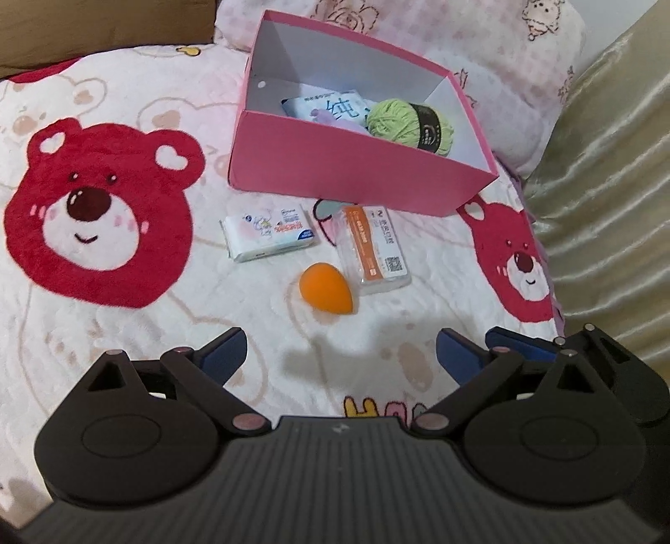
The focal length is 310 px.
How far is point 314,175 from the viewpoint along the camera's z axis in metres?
0.302

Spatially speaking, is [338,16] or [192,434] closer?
[192,434]

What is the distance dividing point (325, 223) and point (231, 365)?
0.778 feet

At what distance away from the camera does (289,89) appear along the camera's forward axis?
394 mm

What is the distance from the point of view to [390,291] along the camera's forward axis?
328 millimetres

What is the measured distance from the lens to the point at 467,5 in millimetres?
329

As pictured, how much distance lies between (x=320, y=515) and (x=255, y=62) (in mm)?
458

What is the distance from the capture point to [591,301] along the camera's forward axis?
571mm

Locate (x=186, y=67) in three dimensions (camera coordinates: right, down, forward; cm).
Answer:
(-21.1, -26.5, 33.6)

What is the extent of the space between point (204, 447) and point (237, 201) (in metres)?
0.285

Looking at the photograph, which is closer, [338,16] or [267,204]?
[267,204]

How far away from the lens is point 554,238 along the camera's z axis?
71.2 centimetres

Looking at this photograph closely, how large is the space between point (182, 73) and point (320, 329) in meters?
0.376

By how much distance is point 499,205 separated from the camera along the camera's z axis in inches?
18.58

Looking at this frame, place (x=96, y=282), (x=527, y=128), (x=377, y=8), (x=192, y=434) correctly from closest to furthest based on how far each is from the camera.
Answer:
(x=192, y=434), (x=96, y=282), (x=377, y=8), (x=527, y=128)

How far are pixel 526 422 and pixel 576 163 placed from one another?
3.027ft

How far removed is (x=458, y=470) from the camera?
0.045 m

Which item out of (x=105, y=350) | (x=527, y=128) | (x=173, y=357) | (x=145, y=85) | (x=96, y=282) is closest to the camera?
(x=173, y=357)

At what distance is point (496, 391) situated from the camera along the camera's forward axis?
0.227 ft

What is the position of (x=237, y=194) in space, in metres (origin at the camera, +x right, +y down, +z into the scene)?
(-0.105, -0.066, 0.309)

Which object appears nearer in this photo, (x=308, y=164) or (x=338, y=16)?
(x=308, y=164)

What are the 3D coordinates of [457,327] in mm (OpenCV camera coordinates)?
(138, 81, 338)

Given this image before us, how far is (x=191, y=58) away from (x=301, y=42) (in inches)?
6.38
